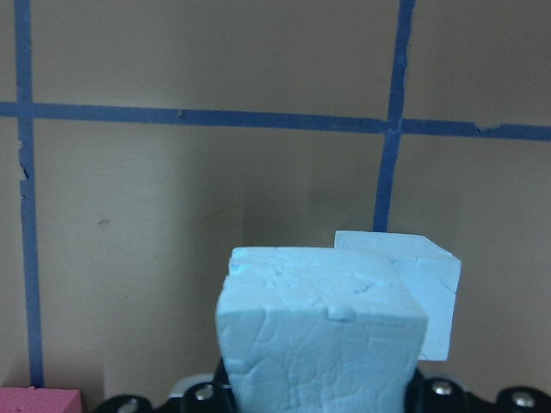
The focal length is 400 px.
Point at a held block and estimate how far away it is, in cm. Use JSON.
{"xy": [318, 336], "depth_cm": 11.6}
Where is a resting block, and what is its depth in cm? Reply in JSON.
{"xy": [429, 292], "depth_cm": 22.0}
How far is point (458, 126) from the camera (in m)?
0.264
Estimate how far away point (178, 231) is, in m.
0.274
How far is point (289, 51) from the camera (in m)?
0.254
